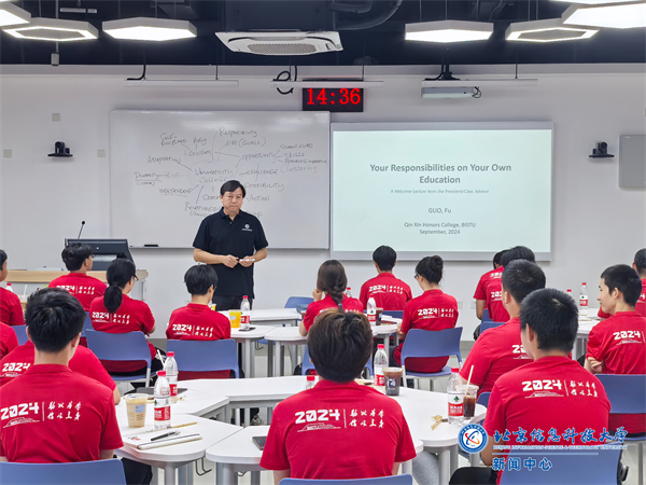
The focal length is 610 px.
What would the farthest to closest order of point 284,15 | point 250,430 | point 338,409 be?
point 284,15 > point 250,430 > point 338,409

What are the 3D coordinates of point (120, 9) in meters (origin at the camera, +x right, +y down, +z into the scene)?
(-2.14, -2.46, 6.44)

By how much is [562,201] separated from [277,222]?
3309 millimetres

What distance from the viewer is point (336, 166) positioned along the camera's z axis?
7082 mm

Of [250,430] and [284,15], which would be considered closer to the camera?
[250,430]

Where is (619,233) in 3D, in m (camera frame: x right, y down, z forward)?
(3.41, -0.11, 7.02)

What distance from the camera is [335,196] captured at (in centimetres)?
710

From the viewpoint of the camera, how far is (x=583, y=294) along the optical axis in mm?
5828

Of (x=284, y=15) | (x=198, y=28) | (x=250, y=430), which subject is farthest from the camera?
(x=198, y=28)

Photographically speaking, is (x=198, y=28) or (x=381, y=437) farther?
(x=198, y=28)

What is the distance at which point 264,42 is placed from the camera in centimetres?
473

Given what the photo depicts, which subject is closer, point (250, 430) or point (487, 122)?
point (250, 430)

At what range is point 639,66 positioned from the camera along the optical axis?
269 inches

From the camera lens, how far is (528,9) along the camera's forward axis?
20.7 feet

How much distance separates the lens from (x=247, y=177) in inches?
280

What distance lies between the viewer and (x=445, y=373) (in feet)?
14.5

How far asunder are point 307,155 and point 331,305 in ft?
11.3

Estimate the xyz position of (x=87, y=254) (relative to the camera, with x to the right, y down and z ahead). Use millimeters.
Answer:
(-1805, 95, 4676)

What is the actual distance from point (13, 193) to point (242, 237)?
11.6ft

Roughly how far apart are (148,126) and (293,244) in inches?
85.8

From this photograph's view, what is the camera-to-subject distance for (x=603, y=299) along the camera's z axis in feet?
11.1

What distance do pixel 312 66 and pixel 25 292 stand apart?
393 centimetres

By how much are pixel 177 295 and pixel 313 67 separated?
3120mm
